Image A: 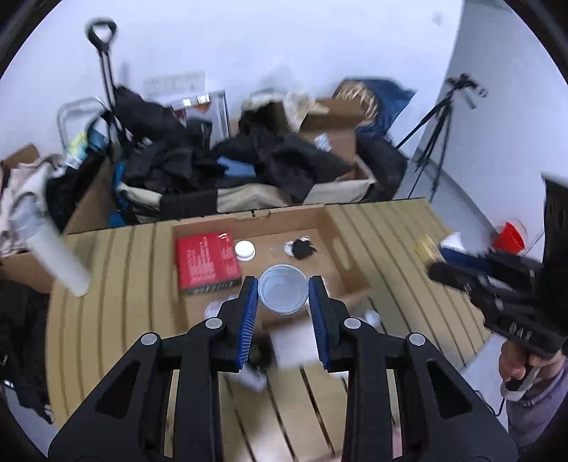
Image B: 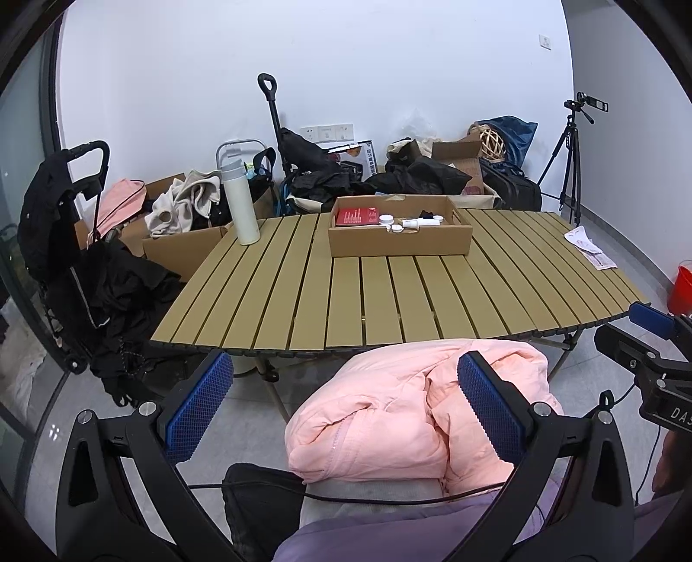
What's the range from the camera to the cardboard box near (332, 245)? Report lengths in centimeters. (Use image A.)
44 cm
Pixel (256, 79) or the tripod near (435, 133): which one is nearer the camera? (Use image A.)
Pixel (256, 79)
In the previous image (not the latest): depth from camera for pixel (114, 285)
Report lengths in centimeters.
32 cm
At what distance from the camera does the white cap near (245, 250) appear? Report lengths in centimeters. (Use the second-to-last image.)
40 cm
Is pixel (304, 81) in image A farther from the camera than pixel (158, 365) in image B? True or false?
True
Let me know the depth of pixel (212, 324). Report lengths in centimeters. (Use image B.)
43 cm
